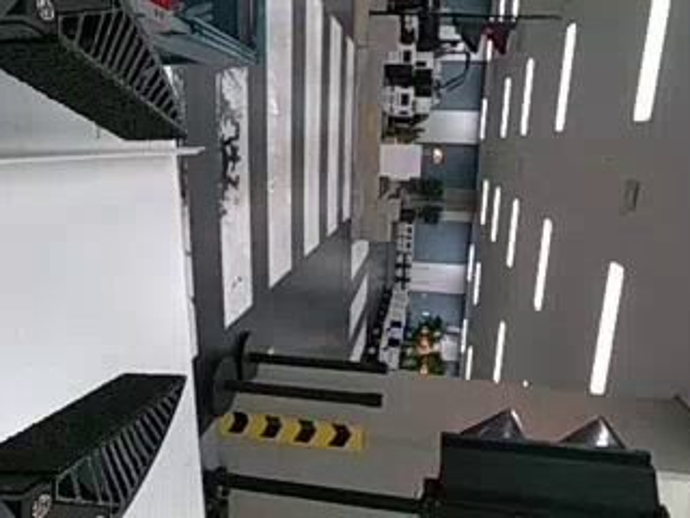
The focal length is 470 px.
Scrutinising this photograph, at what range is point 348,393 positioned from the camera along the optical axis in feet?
7.914

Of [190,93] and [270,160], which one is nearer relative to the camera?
[190,93]

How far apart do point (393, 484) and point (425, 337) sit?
27.603 feet

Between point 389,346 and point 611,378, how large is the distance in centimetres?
598.1

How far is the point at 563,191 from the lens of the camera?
217.90 inches

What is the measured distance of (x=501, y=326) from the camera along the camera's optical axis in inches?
338.84

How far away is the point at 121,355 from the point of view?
1.648 feet

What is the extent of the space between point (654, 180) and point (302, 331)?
10.086ft

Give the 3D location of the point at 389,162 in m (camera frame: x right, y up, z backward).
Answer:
(0.804, 1.748, -8.497)

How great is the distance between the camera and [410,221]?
13.276 meters

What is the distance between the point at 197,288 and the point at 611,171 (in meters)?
3.775

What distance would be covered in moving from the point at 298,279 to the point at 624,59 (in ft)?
11.292

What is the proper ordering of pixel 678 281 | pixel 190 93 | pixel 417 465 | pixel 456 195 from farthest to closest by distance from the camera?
pixel 456 195 → pixel 678 281 → pixel 417 465 → pixel 190 93

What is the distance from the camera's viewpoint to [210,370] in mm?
2439

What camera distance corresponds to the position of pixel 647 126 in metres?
3.517

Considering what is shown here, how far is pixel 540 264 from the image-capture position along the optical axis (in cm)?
637.7

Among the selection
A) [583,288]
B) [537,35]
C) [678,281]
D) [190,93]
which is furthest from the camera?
[537,35]

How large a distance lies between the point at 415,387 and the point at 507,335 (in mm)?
5638

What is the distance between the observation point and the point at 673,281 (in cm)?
300.5

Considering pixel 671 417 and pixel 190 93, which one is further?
pixel 671 417

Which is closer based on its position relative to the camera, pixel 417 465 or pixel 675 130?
pixel 417 465

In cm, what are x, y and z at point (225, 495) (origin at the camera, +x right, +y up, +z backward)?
(-66.0, -130.4, -258.0)

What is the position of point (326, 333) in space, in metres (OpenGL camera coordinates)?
(-0.209, -0.852, -5.372)
